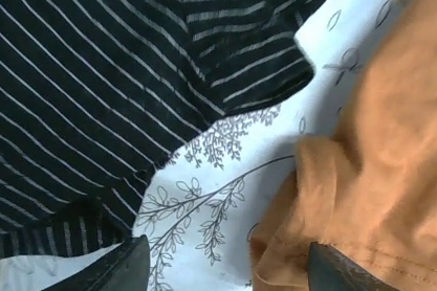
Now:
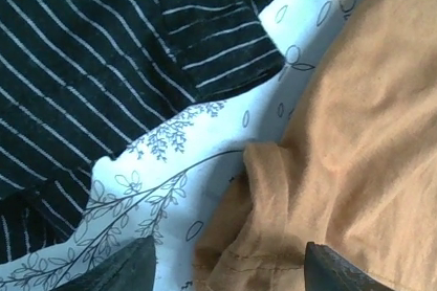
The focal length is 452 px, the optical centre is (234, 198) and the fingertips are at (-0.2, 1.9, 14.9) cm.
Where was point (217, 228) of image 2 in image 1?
[268, 227]
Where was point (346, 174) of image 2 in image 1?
[415, 169]
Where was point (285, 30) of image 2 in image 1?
[338, 36]
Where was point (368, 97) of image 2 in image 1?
[431, 87]
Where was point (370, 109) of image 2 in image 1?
[435, 99]
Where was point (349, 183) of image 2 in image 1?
[420, 178]
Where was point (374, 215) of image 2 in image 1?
out of view
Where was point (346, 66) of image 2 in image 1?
[398, 56]
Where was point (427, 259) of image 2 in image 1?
out of view
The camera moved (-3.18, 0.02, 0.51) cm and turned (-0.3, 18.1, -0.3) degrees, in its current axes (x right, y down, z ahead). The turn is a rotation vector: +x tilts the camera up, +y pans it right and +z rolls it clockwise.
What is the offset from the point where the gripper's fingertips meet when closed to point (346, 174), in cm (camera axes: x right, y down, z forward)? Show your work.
Match in image 1: (415, 169)
Lens distortion: small
Without the rotation = (415, 169) rotated by (0.3, -18.1, 0.3) degrees = (264, 169)
Parallax in x = 264 - 346 = -82 px
Pixels from centre = 264 - 234 = 30 px
Depth = (focal length × move right - pixels from centre × move ahead) / parallax = (452 × (-3.18) - 30 × 0.51) / (-82) = (-1437.36 - 15.3) / (-82) = -1452.66 / (-82) = 17.7 cm
Right of the camera = (x - centre x) × depth / focal length = (346 - 234) × 17.7 / 452 = 4.4 cm
Down from the camera = (y - centre y) × depth / focal length = (174 - 198) × 17.7 / 452 = -0.9 cm
Offset = (right, down, depth) - fingertips = (4.4, -0.9, 17.7) - (-0.2, 1.9, 14.9) = (4.6, -2.8, 2.8) cm
Between the fingers? no
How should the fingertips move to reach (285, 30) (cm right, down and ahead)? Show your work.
Match in image 1: (338, 36)
Lens distortion: small
Without the rotation = (338, 36) rotated by (0.3, -18.1, 0.3) degrees = (194, 37)
Parallax in x = 194 - 285 = -91 px
Pixels from centre = 194 - 234 = -40 px
Depth = (focal length × move right - pixels from centre × move ahead) / parallax = (452 × (-3.18) - (-40) × 0.51) / (-91) = (-1437.36 - (-20.4)) / (-91) = -1416.96 / (-91) = 15.6 cm
Right of the camera = (x - centre x) × depth / focal length = (285 - 234) × 15.6 / 452 = 1.8 cm
Down from the camera = (y - centre y) × depth / focal length = (30 - 198) × 15.6 / 452 = -5.8 cm
Offset = (right, down, depth) - fingertips = (1.8, -5.8, 15.6) - (-0.2, 1.9, 14.9) = (2.0, -7.7, 0.7) cm
Between the fingers? no
